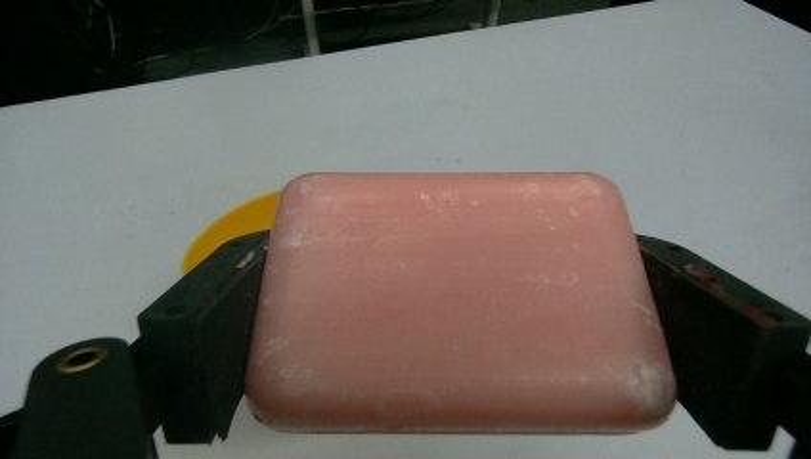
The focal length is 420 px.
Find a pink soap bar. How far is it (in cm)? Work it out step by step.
Location: (458, 318)
Edge pixels: (259, 303), (653, 303)
Span in the image = 653 - 259 = 394 px
Real span ~ 7.2 cm
Depth = focal length * real span / span in the image = 420 * 7.2 / 394 = 7.7 cm
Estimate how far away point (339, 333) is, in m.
0.07
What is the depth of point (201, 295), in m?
0.07
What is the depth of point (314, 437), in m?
0.18
